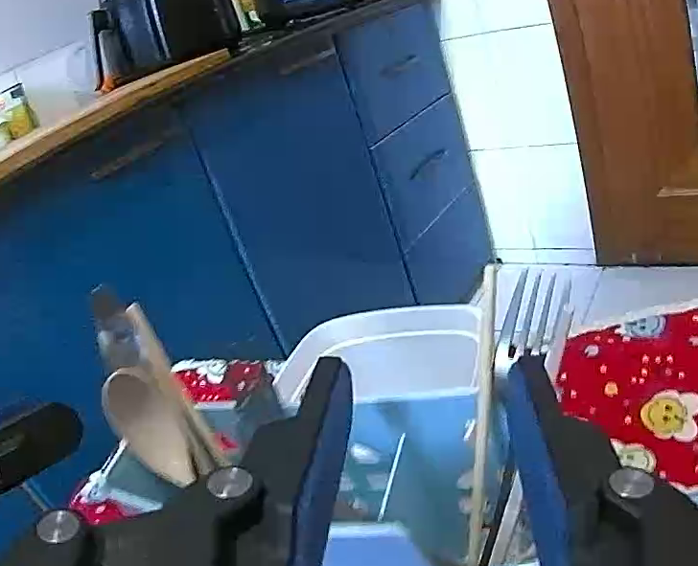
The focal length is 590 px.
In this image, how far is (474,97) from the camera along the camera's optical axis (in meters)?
1.38

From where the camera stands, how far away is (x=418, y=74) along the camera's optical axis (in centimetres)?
125.3

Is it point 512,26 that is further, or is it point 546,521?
point 512,26

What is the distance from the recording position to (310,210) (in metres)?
1.02

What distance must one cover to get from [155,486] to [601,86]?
1.23 m

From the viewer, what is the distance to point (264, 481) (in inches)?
3.37

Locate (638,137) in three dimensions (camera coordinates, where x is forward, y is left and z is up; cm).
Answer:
(117.9, -64.7, 32.2)

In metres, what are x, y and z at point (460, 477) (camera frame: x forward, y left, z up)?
(0.243, -0.046, -0.085)

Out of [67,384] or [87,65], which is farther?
[87,65]

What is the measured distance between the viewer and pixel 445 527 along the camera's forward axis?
258 mm

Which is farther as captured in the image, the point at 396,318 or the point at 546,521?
the point at 396,318

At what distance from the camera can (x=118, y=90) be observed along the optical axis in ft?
2.73

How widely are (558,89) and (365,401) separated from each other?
4.021ft

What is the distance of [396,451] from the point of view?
0.24 meters

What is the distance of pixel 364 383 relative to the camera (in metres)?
0.39

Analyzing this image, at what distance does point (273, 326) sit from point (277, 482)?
0.89 metres

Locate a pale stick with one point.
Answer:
(482, 422)

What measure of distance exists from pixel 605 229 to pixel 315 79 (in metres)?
0.82
